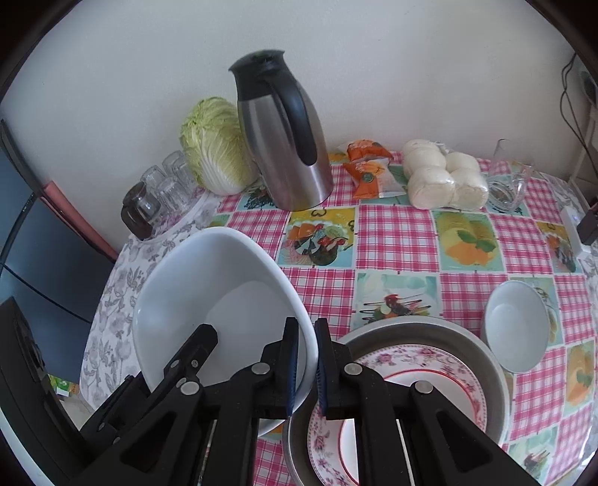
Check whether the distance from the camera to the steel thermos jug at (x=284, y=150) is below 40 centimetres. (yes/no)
yes
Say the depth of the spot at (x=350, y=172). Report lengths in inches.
15.3
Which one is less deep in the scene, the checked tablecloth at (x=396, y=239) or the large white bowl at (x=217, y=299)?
large white bowl
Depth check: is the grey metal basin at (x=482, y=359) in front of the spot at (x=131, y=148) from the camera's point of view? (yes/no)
yes
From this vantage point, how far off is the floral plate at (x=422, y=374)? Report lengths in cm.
19.8
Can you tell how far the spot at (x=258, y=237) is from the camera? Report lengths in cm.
38.9
